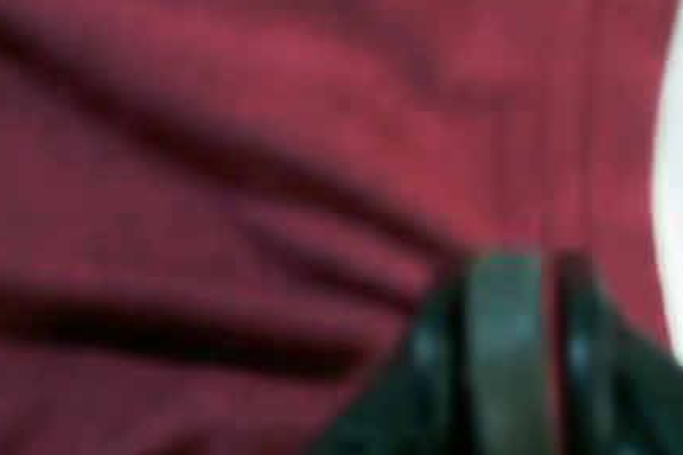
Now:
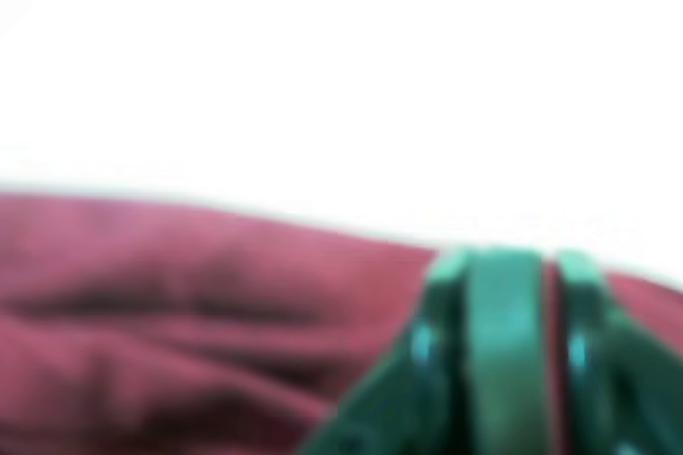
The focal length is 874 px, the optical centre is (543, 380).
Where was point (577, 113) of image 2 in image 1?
out of view
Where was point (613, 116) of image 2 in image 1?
out of view
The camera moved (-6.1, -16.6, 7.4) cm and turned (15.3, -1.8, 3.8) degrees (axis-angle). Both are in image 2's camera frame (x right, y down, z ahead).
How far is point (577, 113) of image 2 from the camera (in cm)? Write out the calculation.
Match in image 1: out of view, so can't triangulate
Depth ≈ 23.3 cm
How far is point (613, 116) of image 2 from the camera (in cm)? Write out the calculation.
Match in image 1: out of view, so can't triangulate
Depth ≈ 23.4 cm
